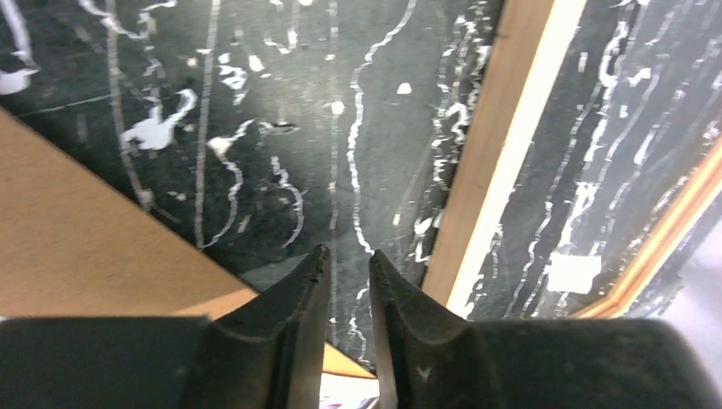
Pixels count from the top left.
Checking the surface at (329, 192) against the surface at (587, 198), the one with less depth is the surface at (329, 192).
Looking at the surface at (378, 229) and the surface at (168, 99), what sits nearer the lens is the surface at (168, 99).
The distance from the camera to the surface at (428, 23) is 12.2 cm.
